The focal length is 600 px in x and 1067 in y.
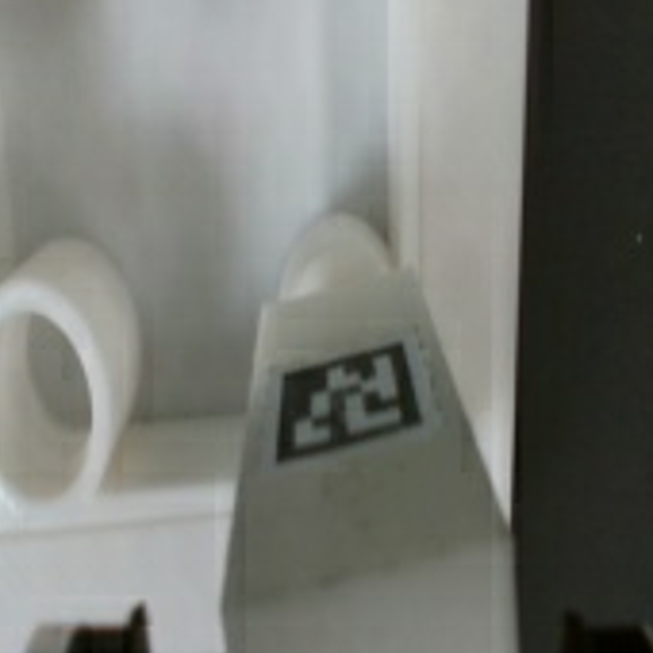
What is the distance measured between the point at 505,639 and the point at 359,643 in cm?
1.6

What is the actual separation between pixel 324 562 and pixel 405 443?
1.8cm

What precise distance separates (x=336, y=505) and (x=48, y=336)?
107mm

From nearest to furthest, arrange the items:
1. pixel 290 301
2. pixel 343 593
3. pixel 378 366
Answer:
pixel 343 593, pixel 378 366, pixel 290 301

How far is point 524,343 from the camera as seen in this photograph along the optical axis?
163mm

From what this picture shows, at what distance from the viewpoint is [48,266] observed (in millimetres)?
138

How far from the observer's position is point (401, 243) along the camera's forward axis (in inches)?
5.17

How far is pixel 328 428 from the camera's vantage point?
0.289 feet

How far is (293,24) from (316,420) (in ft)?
0.245

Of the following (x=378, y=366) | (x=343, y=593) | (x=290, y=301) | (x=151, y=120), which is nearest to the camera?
(x=343, y=593)

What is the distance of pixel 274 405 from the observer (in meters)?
0.096

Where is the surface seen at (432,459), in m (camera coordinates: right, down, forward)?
(0.014, 0.010, 0.079)

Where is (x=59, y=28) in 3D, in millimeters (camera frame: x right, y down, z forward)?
(-64, -40, 144)

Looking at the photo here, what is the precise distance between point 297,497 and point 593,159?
0.111 metres

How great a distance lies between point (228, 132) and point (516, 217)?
0.069 meters

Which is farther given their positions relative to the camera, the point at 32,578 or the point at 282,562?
the point at 32,578

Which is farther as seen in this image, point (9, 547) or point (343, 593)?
point (9, 547)

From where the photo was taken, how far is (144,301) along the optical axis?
0.512ft

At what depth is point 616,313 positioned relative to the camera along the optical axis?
6.40 inches

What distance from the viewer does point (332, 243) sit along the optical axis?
142 mm

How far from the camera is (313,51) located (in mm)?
148

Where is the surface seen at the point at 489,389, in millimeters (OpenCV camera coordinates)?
(36, 8, 135)

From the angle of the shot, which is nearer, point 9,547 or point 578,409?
point 9,547
